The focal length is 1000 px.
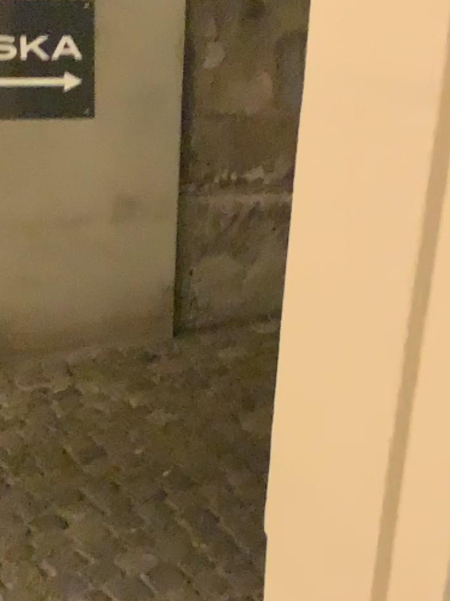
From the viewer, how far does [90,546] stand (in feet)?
8.36

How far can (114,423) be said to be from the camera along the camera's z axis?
10.9 ft

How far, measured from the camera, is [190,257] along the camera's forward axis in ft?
13.5

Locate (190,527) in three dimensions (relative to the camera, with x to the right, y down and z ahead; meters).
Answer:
(-0.09, 0.61, 2.63)

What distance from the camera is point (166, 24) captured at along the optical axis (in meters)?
3.76

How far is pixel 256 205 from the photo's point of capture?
415 cm

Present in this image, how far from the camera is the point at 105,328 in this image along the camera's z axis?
4.00 metres

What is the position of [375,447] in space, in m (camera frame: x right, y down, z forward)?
(0.24, 0.24, 1.64)

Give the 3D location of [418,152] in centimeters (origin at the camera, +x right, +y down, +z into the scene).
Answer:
(27, -21, 148)

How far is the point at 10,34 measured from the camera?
140 inches

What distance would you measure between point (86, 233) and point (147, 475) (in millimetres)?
1245

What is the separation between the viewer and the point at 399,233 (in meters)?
1.54

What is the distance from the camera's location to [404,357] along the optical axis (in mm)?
1546
